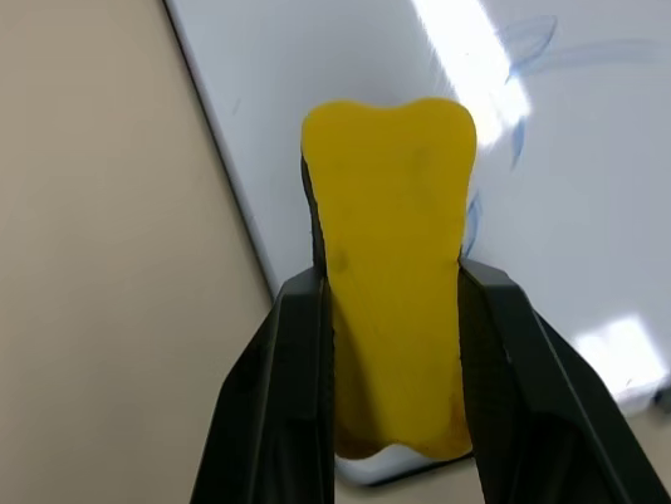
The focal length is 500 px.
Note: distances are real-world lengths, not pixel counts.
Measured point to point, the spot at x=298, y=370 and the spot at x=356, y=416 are 1.0 in apart.
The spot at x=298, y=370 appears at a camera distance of 2.7 in.
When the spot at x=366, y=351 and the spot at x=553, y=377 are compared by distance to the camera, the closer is the spot at x=553, y=377.
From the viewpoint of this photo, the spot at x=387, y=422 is 3.4 in away.
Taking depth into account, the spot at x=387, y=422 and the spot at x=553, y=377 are 1.3 in apart.
